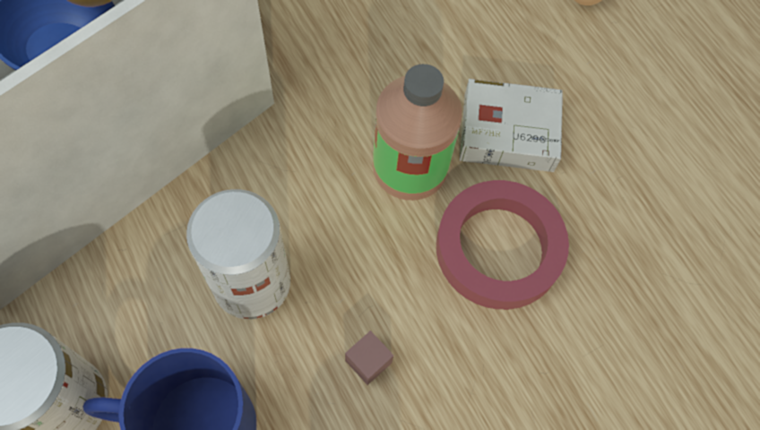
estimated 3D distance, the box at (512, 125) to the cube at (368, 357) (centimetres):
25.0
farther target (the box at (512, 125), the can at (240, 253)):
box
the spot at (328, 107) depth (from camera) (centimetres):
73.4
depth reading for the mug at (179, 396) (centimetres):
61.7
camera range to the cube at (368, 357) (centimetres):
61.1
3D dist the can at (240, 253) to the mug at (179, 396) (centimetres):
15.3
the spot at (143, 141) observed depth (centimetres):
62.0
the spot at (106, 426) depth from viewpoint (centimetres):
60.9
